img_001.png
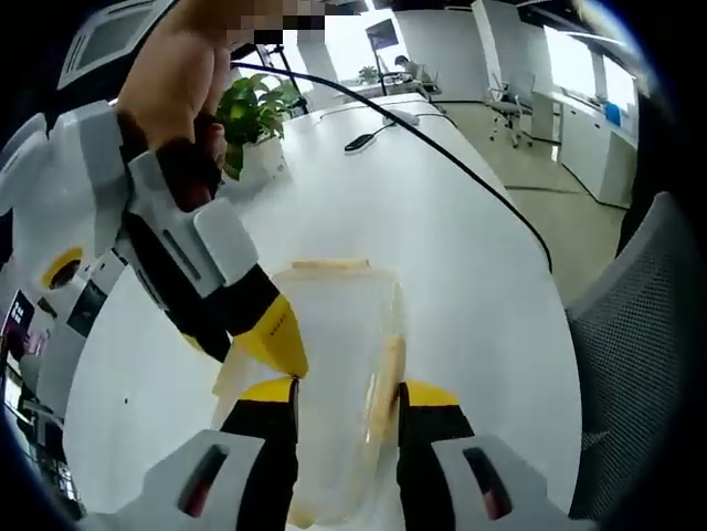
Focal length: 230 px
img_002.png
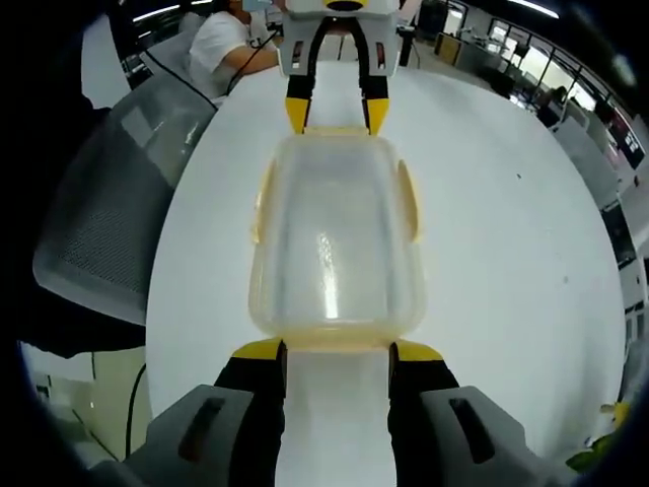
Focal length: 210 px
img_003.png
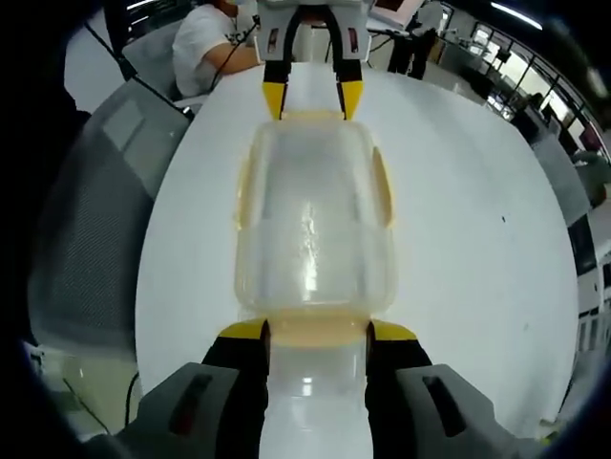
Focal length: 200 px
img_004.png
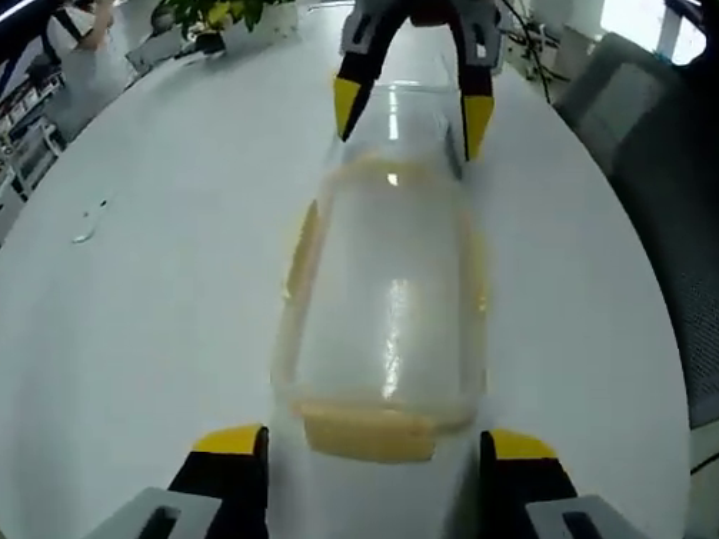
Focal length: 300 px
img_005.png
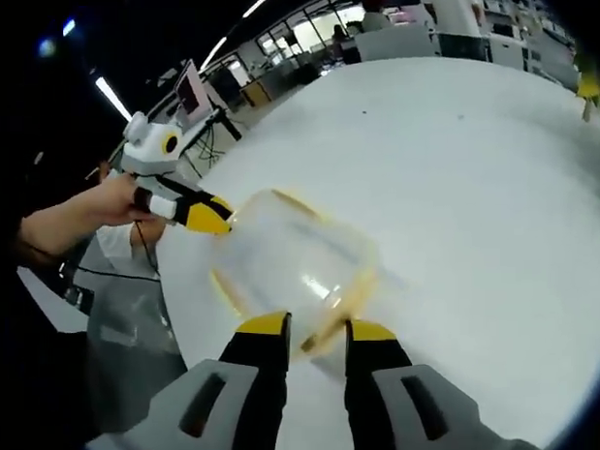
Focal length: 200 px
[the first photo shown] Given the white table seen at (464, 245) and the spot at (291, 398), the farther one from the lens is the white table seen at (464, 245).
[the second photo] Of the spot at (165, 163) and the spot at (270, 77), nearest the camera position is the spot at (165, 163).
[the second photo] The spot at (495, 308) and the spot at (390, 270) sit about 13.9 centimeters from each other.
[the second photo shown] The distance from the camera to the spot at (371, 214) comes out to 21.4 centimeters.
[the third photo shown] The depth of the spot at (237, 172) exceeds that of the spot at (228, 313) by 6.8 centimeters.
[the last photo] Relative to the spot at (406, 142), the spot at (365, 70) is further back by 36.0 centimeters.
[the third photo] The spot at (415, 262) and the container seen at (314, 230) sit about 12.7 centimeters from each other.
